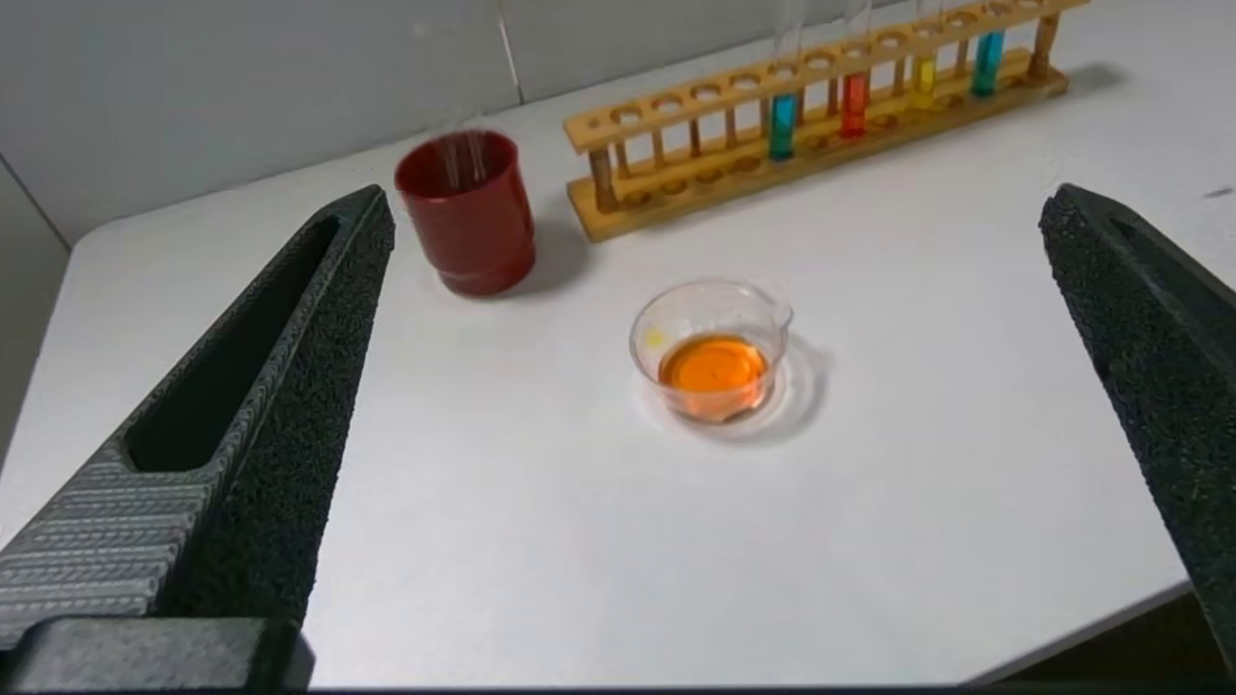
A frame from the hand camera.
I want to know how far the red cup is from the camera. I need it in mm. 522
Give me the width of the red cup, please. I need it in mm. 73
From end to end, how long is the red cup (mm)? 111
